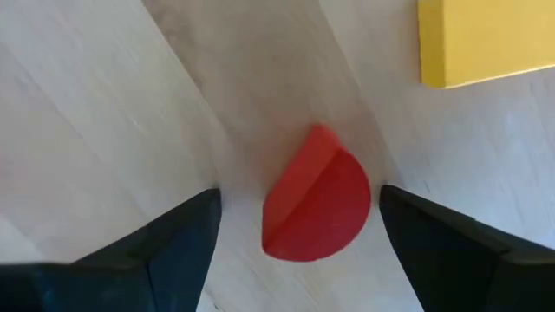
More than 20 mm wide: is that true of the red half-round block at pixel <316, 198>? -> yep
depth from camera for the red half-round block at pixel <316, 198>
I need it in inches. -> Approximately 3.4 in.
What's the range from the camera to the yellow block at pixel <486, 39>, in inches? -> About 3.3 in from the camera.
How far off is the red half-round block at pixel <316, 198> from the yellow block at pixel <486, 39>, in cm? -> That's roughly 7.0 cm.
